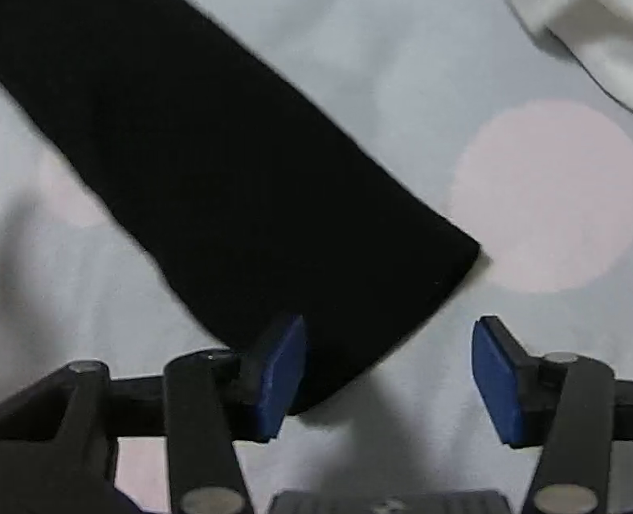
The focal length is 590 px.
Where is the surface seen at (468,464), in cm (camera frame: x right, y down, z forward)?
(4.7, 6.8, 18.2)

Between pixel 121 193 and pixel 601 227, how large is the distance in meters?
0.183

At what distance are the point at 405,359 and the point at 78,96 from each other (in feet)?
0.597

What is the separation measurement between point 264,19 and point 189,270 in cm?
11.8

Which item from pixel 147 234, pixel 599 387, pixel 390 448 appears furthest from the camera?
pixel 147 234

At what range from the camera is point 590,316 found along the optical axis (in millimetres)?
188

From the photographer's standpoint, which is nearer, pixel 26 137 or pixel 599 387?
pixel 599 387

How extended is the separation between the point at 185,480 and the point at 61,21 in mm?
271

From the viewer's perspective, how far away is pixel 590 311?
0.189 meters

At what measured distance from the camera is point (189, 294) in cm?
21.5

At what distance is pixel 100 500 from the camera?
2.36 inches

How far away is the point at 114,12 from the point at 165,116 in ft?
0.239

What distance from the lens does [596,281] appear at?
192mm

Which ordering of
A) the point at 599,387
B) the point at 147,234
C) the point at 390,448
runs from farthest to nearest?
1. the point at 147,234
2. the point at 390,448
3. the point at 599,387

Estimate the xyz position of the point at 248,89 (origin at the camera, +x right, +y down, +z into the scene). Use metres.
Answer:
(-0.028, -0.066, 0.235)

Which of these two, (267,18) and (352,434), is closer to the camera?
(352,434)

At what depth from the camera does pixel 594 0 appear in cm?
19.1

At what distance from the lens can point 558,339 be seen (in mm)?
188

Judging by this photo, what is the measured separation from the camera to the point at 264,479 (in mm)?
191

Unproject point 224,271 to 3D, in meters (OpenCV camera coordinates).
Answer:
(-0.033, 0.005, 0.215)

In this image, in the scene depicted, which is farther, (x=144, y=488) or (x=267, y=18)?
(x=267, y=18)

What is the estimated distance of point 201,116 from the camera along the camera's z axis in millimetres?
236

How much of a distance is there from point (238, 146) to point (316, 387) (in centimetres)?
9.5
